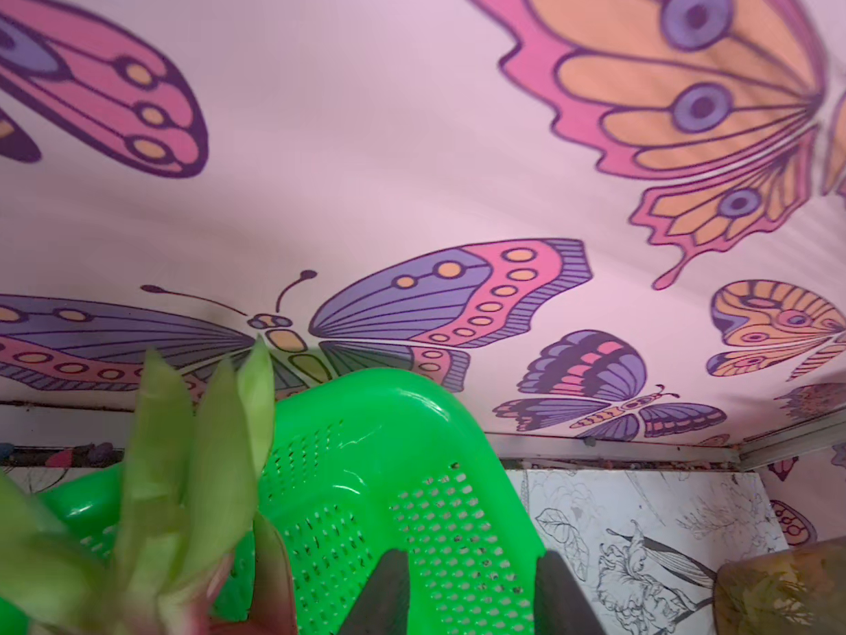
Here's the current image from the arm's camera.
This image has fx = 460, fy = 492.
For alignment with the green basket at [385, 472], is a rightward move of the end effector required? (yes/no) No.
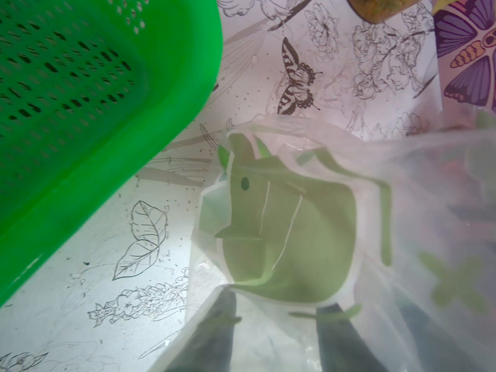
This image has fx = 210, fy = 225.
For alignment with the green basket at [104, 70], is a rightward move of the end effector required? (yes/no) No.
